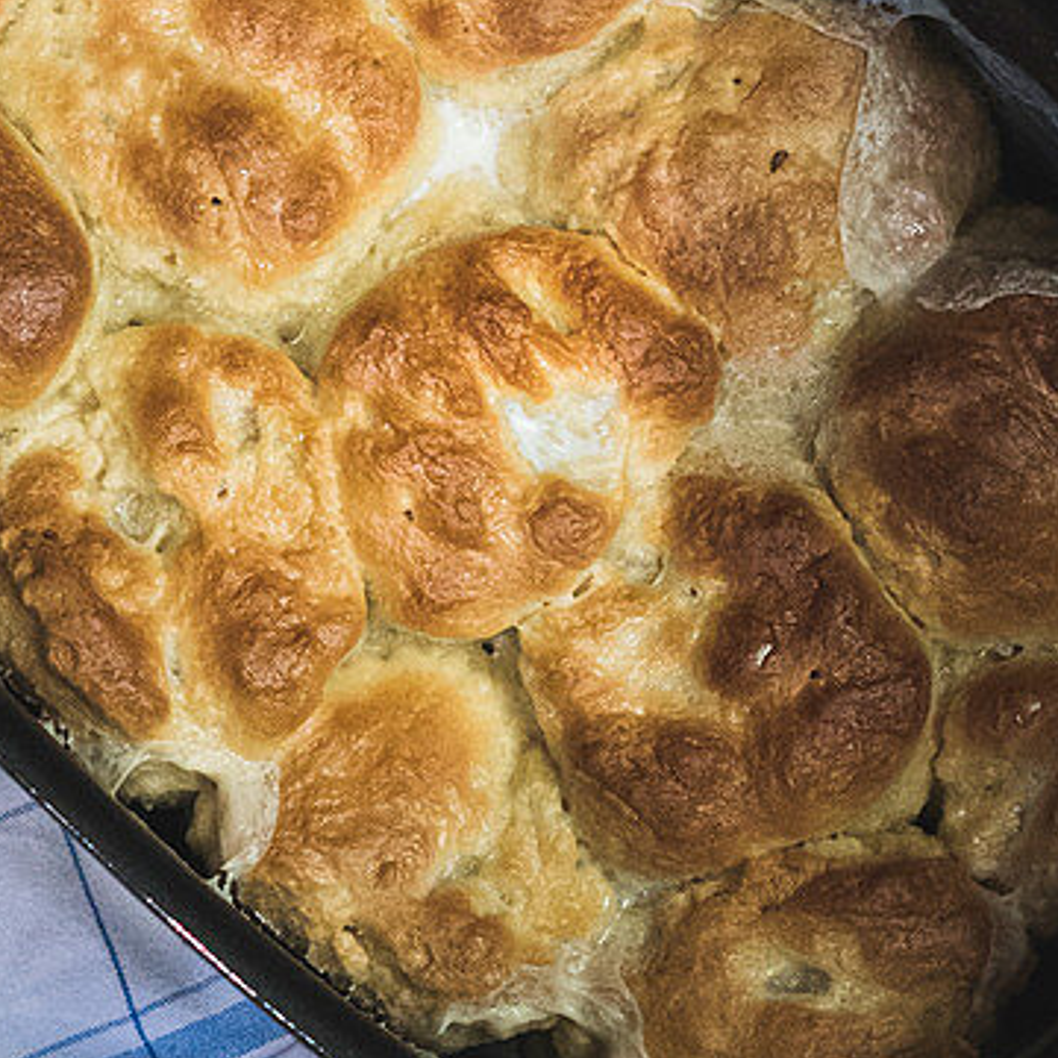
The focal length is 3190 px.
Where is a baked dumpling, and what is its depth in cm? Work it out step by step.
Pixel: (163, 548)
Edge pixels: (127, 324), (204, 774)
Span in pixels = sqrt((204 - 127)^2 + (774 - 324)^2) = 457 px
Physical span: about 7.2 cm
Distance = focal length * physical span / span in pixels = 3190 * 7.2 / 457 = 50.3 cm
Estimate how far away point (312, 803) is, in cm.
51.1
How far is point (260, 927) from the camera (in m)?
0.511
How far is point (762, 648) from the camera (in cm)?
50.3
